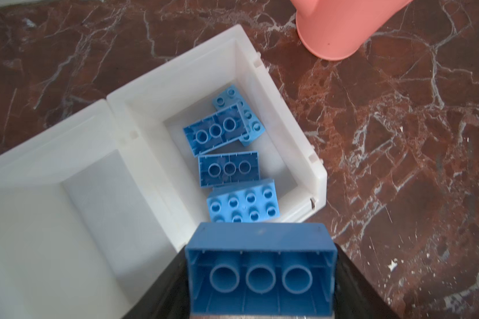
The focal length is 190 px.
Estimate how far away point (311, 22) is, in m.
0.215
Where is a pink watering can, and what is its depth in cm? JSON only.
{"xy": [344, 5], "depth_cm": 17.6}
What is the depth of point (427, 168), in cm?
26.1
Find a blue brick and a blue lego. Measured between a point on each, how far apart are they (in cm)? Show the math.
Blue brick: pixel (234, 167), depth ≈ 20.8 cm
Blue lego: pixel (261, 269), depth ≈ 8.7 cm
Gap in the image plane ≈ 4.2 cm
Depth gap = 20.8 − 8.7 = 12.1 cm
Distance = √(gap in the image plane² + depth gap²) = √(4.2² + 12.1²) = 12.8 cm
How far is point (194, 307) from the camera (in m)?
0.085
